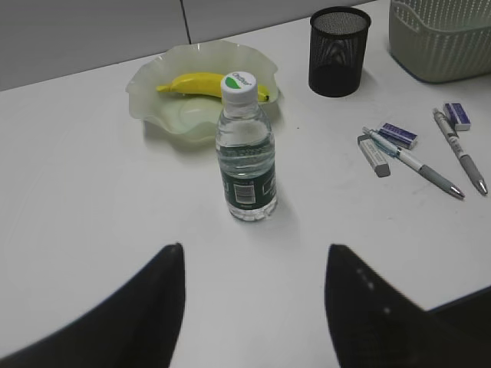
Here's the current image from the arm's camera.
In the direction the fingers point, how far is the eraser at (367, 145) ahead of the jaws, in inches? approx. 14.3 in
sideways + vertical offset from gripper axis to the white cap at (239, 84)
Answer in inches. left 0.4 in, up 1.1 in
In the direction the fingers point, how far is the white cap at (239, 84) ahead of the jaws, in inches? approx. 8.5 in
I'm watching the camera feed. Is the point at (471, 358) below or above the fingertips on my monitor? below
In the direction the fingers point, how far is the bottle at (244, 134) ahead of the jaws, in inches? approx. 8.7 in
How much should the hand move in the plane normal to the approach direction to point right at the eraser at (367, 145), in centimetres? right 14.9 cm, down 6.9 cm
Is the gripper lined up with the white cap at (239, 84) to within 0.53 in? no
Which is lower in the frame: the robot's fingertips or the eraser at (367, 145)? the robot's fingertips
